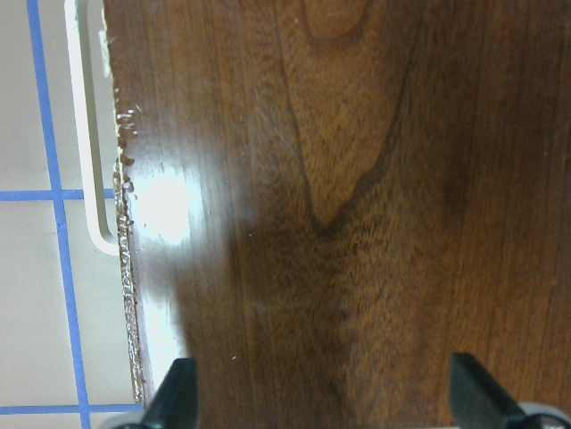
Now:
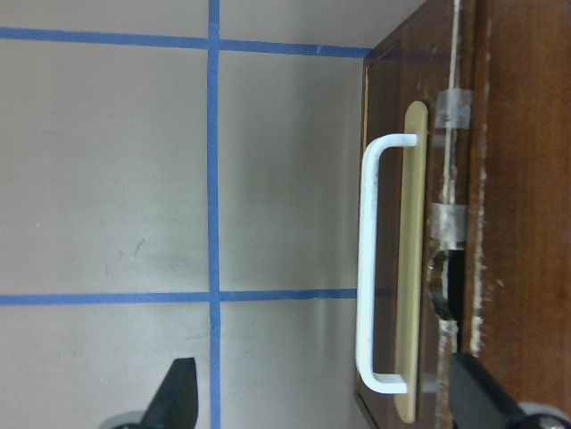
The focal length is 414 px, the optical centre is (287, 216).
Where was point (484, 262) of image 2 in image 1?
[116, 83]
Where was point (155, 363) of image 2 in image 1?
[7, 258]
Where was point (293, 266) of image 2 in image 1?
hidden
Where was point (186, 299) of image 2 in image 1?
[29, 196]
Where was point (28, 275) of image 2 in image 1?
out of view
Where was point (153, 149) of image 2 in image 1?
out of view
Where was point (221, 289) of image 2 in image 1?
[62, 186]
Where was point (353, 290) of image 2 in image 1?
hidden
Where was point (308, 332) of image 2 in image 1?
hidden
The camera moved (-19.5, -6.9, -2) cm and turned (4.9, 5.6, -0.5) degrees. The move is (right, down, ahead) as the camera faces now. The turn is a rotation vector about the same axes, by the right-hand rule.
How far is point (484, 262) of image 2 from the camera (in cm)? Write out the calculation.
Match in image 1: (116, 83)
Lens distortion: small
With the camera's turn undone = (116, 83) rotated by (-4.9, -5.6, 0.5) degrees = (72, 114)
Parallax in x = 72 − 484 = -412 px
Pixels from centre = 72 − 287 = -215 px
Depth = (focal length × move right − pixels from centre × move ahead) / parallax = (414 × (-19.5) − (-215) × (-2)) / (-412) = (-8073 − 430) / (-412) = -8503 / (-412) = 20.6 cm
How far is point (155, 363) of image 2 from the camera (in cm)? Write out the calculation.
Match in image 1: (7, 258)
Lens distortion: small
With the camera's turn undone = (7, 258) rotated by (-4.9, -5.6, 0.5) degrees = (-61, 296)
Parallax in x = -61 − 155 = -216 px
Pixels from centre = -61 − 287 = -348 px
Depth = (focal length × move right − pixels from centre × move ahead) / parallax = (414 × (-19.5) − (-348) × (-2)) / (-216) = (-8073 − 696) / (-216) = -8769 / (-216) = 40.6 cm
